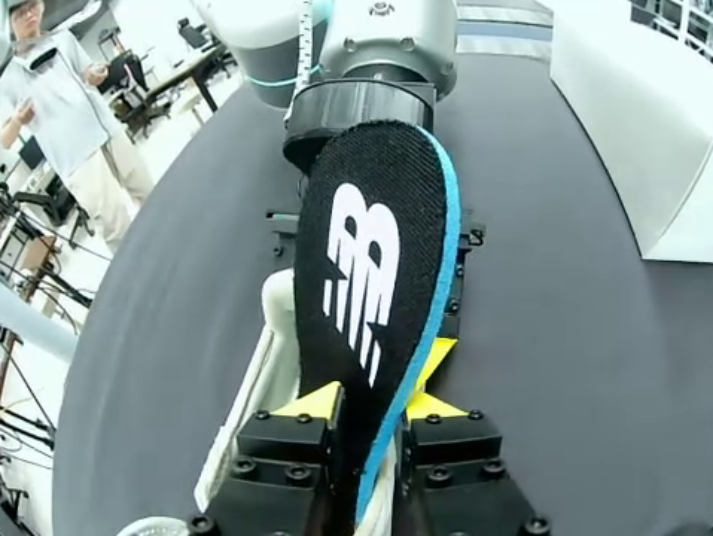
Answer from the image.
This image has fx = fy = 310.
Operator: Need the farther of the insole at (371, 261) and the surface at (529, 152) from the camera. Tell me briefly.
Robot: The surface at (529, 152) lies farther out.
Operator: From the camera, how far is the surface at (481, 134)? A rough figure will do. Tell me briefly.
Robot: 32 centimetres.
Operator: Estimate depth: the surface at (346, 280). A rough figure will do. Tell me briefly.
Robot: Looks like 10 centimetres.
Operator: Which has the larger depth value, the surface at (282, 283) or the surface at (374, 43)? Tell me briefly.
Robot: The surface at (374, 43) is farther.
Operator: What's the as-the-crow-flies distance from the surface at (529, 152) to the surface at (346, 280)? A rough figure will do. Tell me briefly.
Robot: roughly 30 centimetres
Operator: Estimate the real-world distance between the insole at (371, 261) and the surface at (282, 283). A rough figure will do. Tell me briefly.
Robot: Somewhere around 5 centimetres.
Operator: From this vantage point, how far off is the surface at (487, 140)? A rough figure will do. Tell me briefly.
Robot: Depth: 31 centimetres.
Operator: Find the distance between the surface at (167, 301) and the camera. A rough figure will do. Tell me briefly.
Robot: I'd say 30 centimetres.
